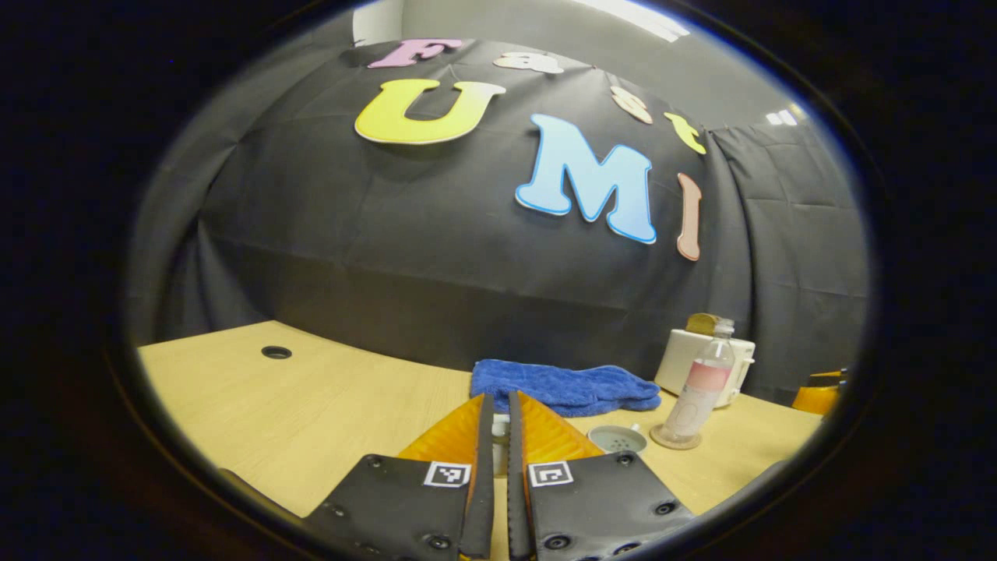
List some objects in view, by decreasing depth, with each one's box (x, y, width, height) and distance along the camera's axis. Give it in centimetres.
- blue letter M: [516, 114, 141, 130]; 51.1 cm
- white toaster: [654, 330, 102, 78]; 45.7 cm
- yellow letter U: [354, 79, 152, 65]; 42.1 cm
- blue towel: [470, 359, 191, 58]; 39.3 cm

